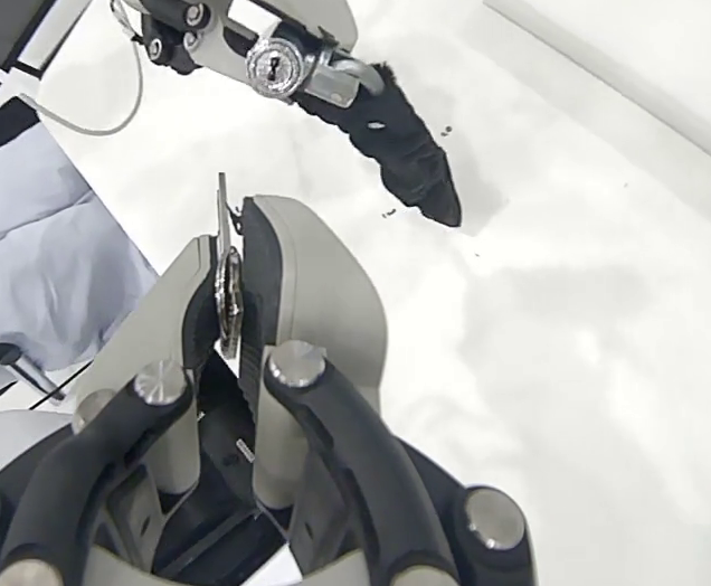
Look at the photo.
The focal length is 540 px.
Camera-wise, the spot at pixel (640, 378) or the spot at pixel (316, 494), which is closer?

spot at pixel (316, 494)

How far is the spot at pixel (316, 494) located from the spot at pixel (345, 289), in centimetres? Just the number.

3.7

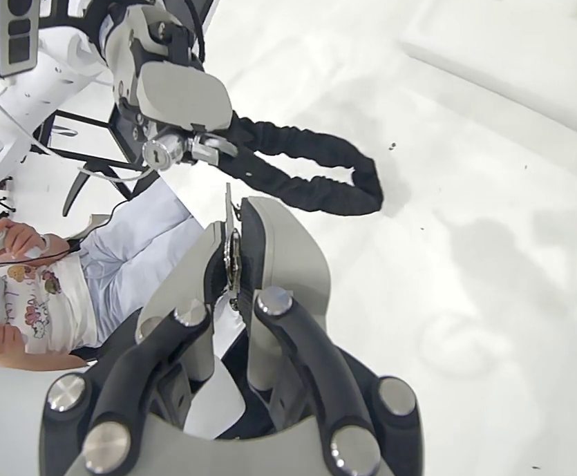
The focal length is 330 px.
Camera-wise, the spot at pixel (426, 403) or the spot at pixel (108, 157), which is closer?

spot at pixel (426, 403)

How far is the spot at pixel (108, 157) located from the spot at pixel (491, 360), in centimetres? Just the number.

237.8

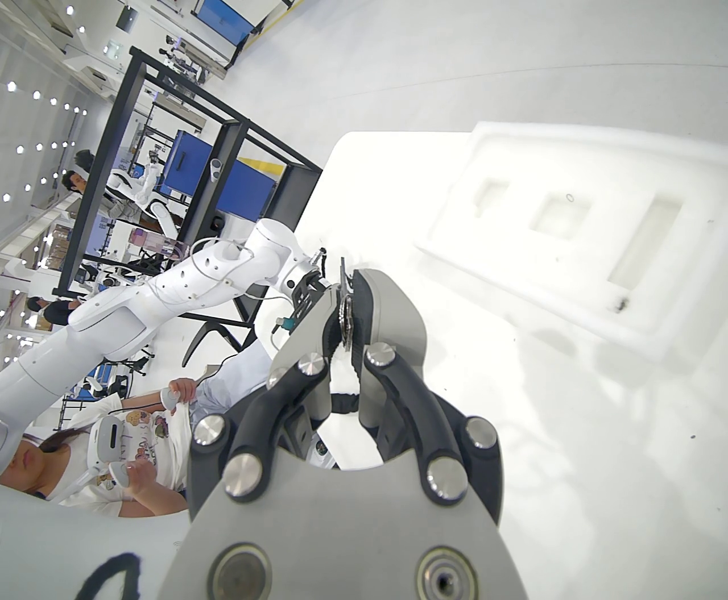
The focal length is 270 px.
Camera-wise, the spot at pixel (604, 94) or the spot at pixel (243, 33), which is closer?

spot at pixel (604, 94)

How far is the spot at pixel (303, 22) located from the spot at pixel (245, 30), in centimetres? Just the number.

173.1

